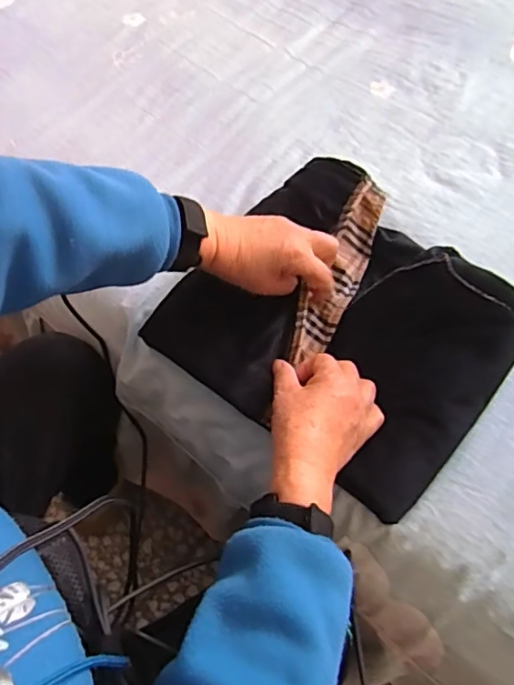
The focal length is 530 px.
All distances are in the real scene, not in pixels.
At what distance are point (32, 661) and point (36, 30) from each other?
2.827 ft

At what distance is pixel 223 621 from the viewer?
1.056ft

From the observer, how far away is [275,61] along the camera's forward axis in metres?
0.777

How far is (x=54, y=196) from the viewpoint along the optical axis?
355mm

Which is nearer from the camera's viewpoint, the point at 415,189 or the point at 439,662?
the point at 439,662

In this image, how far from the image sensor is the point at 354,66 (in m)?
0.764

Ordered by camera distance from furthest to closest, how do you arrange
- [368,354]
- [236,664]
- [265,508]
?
1. [368,354]
2. [265,508]
3. [236,664]

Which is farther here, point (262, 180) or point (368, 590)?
point (262, 180)

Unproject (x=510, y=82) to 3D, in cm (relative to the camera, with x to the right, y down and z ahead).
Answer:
(34.8, -35.7, 73.7)

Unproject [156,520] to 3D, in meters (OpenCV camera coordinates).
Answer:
(-0.176, 0.311, 0.926)

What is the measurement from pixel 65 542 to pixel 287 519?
193 millimetres

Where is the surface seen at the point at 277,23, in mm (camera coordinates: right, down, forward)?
(32, -494, 833)

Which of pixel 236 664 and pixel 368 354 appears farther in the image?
pixel 368 354

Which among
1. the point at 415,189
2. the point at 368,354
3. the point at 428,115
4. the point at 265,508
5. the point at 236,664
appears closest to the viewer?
the point at 236,664

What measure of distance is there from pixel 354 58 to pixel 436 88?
130mm

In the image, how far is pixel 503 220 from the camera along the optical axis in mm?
601

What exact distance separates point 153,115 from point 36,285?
435 millimetres

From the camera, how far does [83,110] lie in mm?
713

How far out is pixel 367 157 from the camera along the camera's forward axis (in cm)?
66.3

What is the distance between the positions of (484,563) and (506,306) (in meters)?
0.214

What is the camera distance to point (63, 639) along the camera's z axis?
0.292 meters

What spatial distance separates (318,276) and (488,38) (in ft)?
1.849

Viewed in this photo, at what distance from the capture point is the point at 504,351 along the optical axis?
45.5 centimetres
